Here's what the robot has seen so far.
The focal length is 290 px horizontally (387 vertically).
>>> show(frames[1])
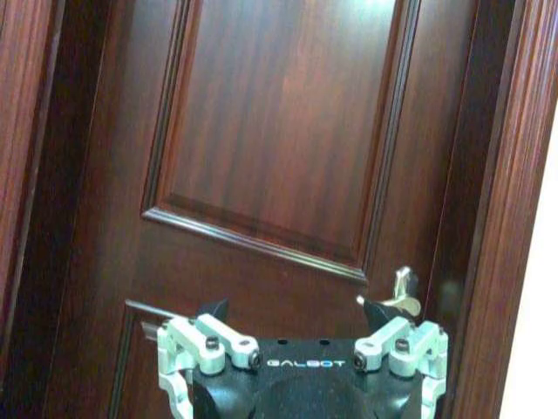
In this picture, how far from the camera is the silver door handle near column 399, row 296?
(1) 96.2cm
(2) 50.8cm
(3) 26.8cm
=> 2
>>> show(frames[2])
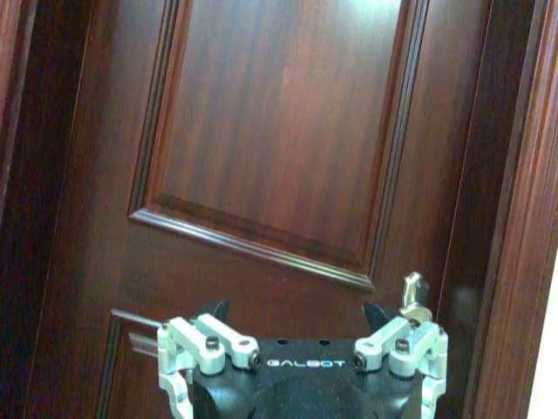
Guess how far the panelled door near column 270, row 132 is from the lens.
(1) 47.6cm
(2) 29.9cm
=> 1
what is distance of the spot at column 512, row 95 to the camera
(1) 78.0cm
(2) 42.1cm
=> 2
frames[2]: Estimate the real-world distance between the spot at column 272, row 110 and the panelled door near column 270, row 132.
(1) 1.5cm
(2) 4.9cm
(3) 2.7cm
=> 3
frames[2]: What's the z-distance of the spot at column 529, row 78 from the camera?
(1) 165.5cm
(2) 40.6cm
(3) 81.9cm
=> 2
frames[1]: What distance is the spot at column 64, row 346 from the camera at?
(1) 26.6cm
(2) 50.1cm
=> 2
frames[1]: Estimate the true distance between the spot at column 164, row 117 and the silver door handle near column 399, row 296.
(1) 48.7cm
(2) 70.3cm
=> 1
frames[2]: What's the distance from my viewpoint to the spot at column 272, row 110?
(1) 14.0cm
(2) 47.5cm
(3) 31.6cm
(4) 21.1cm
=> 2
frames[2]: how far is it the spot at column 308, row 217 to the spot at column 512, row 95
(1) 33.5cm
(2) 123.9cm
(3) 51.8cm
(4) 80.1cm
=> 1
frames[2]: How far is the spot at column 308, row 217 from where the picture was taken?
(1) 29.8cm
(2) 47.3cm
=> 2
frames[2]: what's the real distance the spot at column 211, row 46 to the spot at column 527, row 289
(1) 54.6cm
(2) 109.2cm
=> 1
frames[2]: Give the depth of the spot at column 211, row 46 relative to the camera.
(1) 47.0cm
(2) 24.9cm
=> 1
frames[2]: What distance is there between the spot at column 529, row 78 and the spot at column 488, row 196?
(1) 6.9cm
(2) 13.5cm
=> 2
